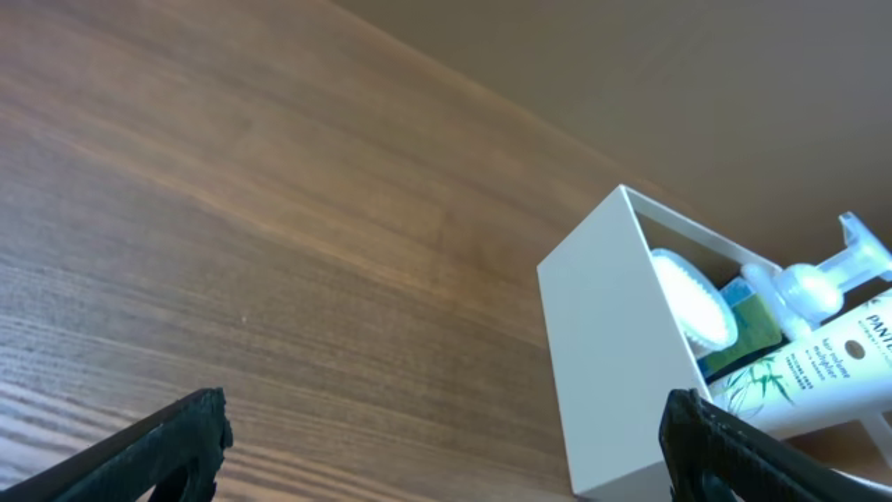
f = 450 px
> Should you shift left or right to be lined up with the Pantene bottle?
right
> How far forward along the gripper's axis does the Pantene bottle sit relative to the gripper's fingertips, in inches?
5.6 inches
